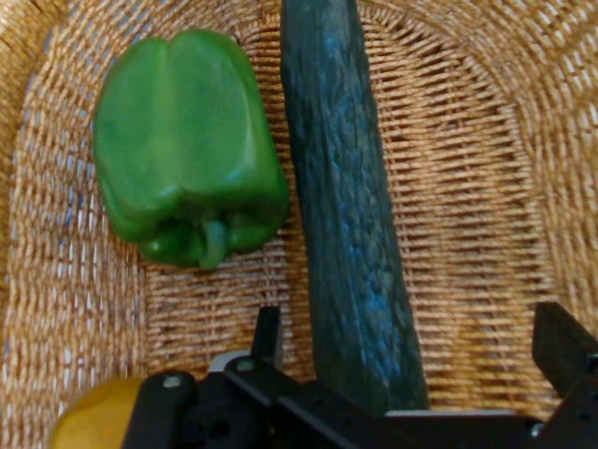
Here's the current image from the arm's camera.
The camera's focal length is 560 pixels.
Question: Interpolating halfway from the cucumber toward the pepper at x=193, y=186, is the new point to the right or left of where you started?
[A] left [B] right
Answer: A

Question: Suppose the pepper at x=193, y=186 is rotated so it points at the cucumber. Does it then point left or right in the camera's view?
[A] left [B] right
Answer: B

